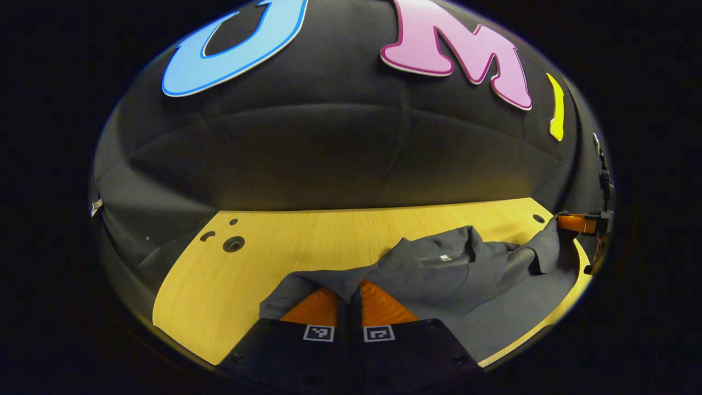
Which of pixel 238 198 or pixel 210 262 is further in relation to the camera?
pixel 238 198

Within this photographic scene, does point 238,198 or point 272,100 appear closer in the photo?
point 272,100

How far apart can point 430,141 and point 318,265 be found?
0.987ft

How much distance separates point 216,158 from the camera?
256 mm

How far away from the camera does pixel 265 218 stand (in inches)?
14.97

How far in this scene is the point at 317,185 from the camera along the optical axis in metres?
0.33

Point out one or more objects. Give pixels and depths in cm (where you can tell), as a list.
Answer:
- yellow wooden table (220, 286): 20.7 cm
- dark grey garment (439, 269)

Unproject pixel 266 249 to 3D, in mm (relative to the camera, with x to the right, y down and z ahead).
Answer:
(-160, 106, 297)

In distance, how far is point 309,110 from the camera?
0.21 meters

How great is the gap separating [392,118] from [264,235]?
344 mm

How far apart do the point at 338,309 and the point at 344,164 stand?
25.4 centimetres

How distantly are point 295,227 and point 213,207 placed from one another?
265 millimetres

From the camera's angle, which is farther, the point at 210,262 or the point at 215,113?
the point at 210,262

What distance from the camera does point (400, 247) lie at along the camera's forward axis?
0.27 meters

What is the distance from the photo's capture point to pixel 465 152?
10.72 inches

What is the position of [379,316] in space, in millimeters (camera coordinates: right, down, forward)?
(17, 75, 80)

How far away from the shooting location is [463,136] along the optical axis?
0.25 m

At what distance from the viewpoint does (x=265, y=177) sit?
30.8 centimetres
